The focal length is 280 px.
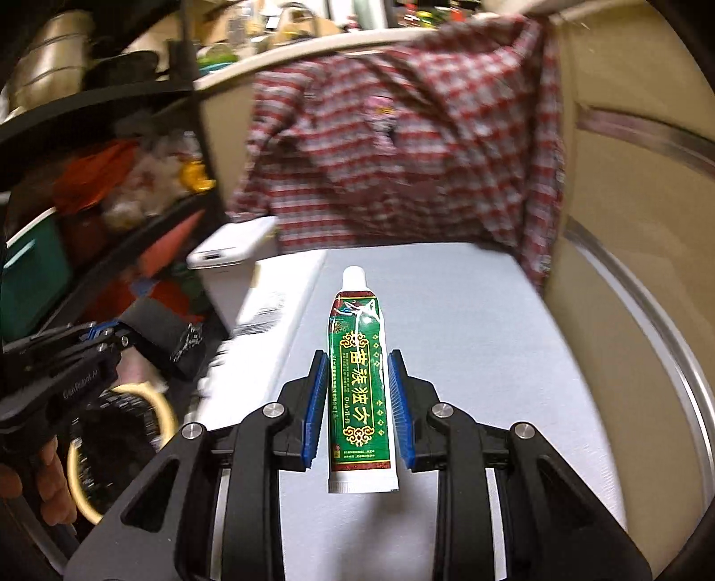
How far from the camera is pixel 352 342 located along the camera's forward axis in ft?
0.414

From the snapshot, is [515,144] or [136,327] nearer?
[136,327]

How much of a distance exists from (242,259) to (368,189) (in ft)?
1.154

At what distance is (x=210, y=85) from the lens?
546 millimetres

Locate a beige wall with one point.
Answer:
(625,223)

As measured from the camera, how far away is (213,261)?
23.19 inches

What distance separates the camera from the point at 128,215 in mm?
478

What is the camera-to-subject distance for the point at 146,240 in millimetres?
480

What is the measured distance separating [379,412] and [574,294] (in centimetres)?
37.7

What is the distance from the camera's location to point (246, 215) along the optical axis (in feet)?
2.436

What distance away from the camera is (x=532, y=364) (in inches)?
11.34

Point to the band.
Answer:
(163, 331)

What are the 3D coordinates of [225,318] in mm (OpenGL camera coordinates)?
(-388, -75, -743)

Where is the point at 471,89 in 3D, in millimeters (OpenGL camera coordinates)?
(185, 333, -328)

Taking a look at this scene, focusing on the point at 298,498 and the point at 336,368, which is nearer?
the point at 336,368

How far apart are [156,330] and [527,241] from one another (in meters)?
0.577

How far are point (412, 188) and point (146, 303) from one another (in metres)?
0.562

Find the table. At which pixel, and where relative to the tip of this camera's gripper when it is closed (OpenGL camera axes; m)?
(447, 313), offset (0.131, 0.007, -0.261)

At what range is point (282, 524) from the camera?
179mm
